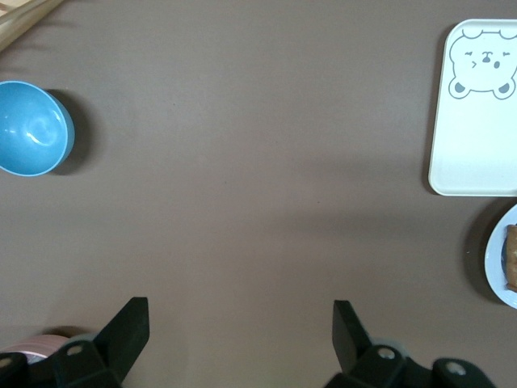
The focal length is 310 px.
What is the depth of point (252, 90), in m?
0.484
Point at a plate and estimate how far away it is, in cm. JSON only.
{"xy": [472, 163], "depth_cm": 50.6}
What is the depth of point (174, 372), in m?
0.583
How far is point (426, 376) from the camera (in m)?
0.102
